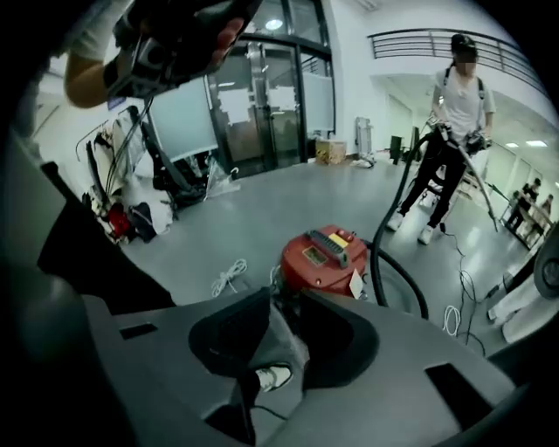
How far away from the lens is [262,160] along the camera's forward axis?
2392mm

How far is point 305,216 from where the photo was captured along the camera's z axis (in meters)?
1.26

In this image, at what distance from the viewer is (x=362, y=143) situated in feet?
9.26

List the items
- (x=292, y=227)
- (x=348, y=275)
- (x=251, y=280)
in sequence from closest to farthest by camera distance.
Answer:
(x=348, y=275) < (x=251, y=280) < (x=292, y=227)

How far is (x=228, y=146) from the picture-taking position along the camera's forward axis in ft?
6.49

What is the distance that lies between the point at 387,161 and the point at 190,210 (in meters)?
4.75

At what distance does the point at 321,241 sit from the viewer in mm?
344

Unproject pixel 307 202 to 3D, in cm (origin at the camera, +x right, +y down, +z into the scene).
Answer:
(30.7, -23.0, 146.4)

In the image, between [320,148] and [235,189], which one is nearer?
[235,189]

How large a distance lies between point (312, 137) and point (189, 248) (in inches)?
122.70

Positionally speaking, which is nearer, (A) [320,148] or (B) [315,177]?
(B) [315,177]

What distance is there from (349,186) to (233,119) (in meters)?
2.12

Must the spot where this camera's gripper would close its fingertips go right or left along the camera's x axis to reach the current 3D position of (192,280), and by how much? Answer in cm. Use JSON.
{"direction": "left", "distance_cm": 61.3}

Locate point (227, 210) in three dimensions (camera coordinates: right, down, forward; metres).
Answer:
(-0.625, -0.136, 1.487)

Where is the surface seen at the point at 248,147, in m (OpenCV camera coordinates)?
(-0.576, -1.350, 2.145)

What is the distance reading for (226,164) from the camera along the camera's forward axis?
6.905 ft

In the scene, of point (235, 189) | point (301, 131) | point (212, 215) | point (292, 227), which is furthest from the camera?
point (301, 131)

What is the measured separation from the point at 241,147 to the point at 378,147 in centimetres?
427.0

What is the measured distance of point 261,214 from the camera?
135.4 centimetres

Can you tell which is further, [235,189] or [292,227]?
[235,189]

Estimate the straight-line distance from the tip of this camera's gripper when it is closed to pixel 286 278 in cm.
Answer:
25.5

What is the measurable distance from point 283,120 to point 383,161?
2919 mm

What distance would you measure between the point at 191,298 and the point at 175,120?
2397 millimetres

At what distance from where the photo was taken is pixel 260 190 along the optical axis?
5.996ft

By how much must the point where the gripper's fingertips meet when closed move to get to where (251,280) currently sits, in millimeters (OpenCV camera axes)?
(-172, 310, 667)

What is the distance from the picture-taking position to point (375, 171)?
2262 mm

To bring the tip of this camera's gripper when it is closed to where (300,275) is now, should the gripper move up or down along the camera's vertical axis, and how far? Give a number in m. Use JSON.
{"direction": "down", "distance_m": 0.074}
